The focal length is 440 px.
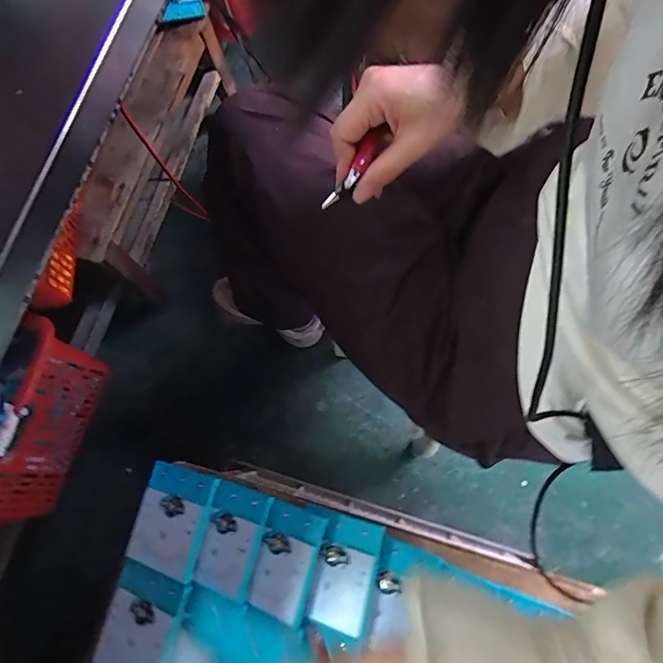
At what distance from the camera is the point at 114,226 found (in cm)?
79.1

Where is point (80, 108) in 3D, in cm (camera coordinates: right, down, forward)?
(-17.1, -15.2, 30.2)

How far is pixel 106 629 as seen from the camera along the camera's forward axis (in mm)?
490

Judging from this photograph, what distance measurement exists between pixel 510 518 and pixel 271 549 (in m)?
0.611

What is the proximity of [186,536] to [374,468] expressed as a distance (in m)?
0.498

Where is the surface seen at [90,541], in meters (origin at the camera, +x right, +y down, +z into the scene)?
(-0.495, 0.431, 0.914)

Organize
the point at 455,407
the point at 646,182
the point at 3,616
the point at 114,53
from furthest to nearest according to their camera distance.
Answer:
the point at 3,616, the point at 455,407, the point at 114,53, the point at 646,182

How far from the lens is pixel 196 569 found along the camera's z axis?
0.497 metres

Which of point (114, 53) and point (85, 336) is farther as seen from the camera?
point (85, 336)

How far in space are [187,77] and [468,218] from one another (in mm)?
734

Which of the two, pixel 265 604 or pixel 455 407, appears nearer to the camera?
pixel 455 407

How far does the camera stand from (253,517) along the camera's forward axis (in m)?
0.511

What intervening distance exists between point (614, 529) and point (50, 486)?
1.041 metres

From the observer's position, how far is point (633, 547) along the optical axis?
86.7 cm

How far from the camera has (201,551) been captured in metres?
0.505

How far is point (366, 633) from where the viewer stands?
0.471m

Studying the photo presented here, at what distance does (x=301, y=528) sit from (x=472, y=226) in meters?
0.374

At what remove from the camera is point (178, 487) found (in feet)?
1.719

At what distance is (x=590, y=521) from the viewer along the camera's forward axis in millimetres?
889

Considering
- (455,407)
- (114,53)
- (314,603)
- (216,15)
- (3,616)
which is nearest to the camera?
(114,53)

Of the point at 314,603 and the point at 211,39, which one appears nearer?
the point at 314,603

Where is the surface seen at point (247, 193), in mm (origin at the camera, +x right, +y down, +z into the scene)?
(-88, -144, 463)

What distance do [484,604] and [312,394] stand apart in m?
0.717
